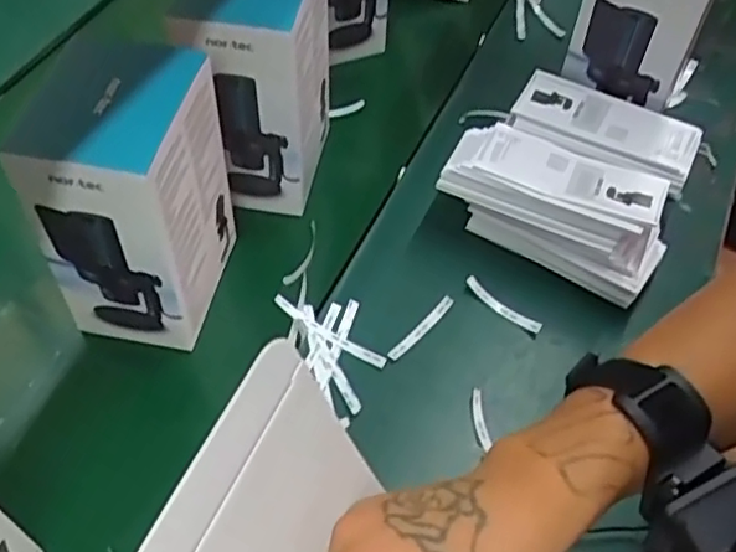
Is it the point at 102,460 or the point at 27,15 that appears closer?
the point at 102,460

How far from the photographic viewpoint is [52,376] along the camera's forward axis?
0.703 metres

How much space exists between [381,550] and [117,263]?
40.8cm

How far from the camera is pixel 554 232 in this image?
73.7cm

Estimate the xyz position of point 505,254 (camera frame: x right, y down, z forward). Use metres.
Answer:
(0.149, -0.023, 0.810)

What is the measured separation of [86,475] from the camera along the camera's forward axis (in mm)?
713

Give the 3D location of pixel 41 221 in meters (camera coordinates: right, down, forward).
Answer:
(-0.261, -0.044, 0.593)

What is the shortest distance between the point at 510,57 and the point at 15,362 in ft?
2.546

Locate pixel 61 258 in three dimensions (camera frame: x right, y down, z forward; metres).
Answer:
(-0.261, -0.015, 0.630)

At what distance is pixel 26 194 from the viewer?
0.566 meters

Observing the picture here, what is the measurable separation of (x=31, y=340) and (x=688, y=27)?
2.399ft

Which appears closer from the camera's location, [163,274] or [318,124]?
[163,274]

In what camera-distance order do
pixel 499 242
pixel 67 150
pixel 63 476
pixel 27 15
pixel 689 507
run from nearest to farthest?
pixel 689 507
pixel 67 150
pixel 63 476
pixel 499 242
pixel 27 15

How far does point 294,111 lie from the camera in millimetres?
713

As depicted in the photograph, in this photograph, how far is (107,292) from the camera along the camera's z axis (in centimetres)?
65.5

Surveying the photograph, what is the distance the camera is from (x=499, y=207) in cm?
74.6

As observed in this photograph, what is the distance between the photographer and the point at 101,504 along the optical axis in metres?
0.715

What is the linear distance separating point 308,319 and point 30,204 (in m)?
0.270

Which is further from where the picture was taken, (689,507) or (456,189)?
(456,189)

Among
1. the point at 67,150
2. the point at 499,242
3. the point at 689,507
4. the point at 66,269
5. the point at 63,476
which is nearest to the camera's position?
the point at 689,507

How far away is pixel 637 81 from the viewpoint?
31.71 inches

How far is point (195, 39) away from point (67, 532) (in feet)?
1.563
